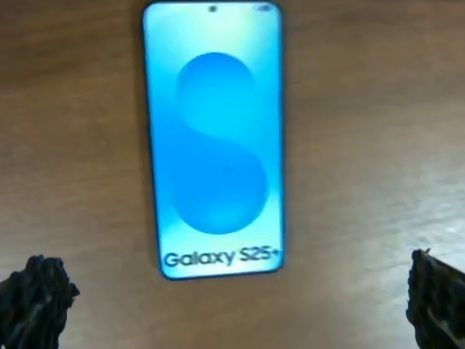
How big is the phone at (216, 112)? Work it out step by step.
True span ≈ 15.6 cm
Endpoints: (211, 1), (224, 275)
Apparent span = sqrt((224 - 211)^2 + (275 - 1)^2) = 274 px
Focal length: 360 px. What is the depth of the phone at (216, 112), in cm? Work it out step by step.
Depth = focal length * true span / apparent span = 360 * 15.6 / 274 = 20.5 cm
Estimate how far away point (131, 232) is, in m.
0.214
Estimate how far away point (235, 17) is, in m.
0.194
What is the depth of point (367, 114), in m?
0.222
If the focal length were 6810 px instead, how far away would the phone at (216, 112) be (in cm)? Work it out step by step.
Depth = focal length * true span / apparent span = 6810 * 15.6 / 274 = 387.7 cm
